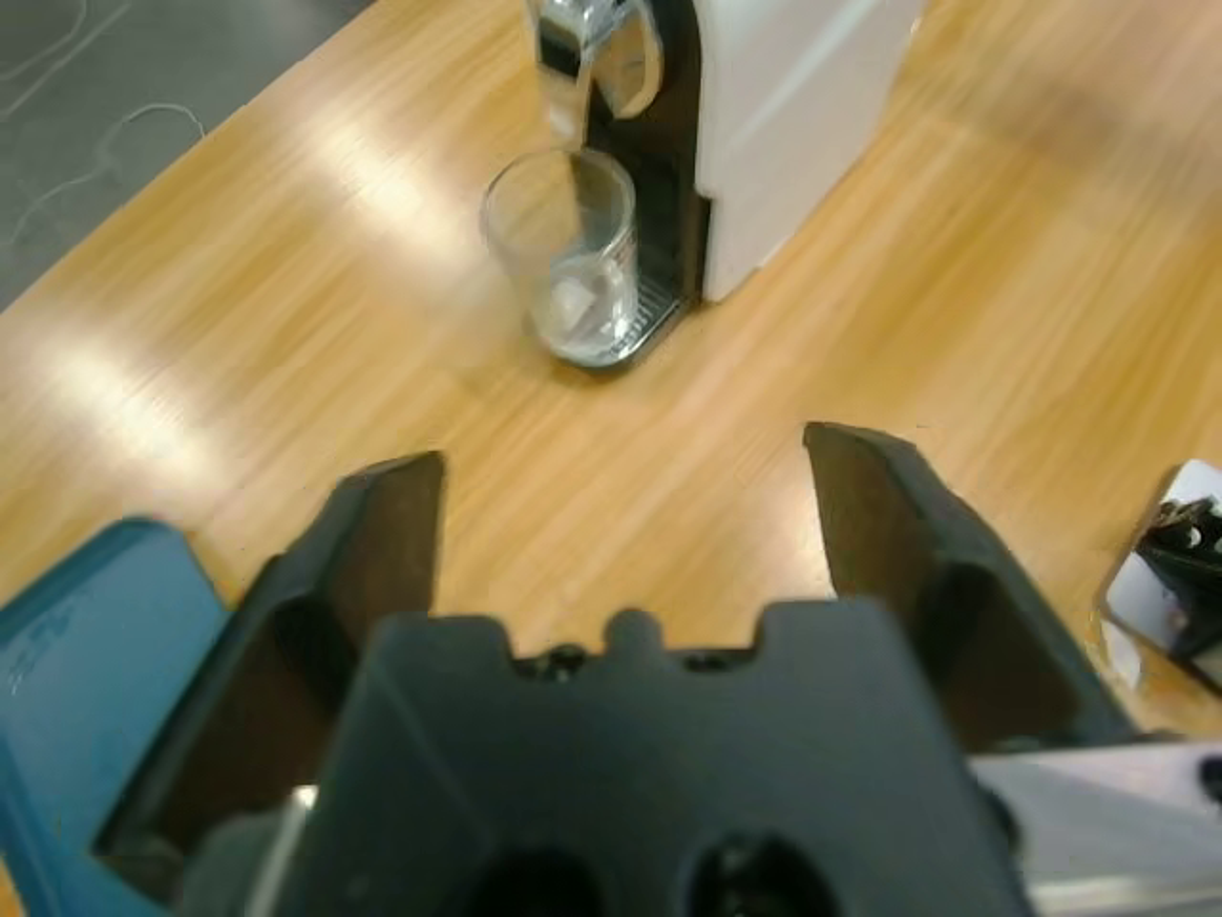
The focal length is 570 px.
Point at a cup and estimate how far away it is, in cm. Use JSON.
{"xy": [558, 214], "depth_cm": 31.5}
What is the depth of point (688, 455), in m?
0.343
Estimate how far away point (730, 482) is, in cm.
33.6
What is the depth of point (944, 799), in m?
0.042
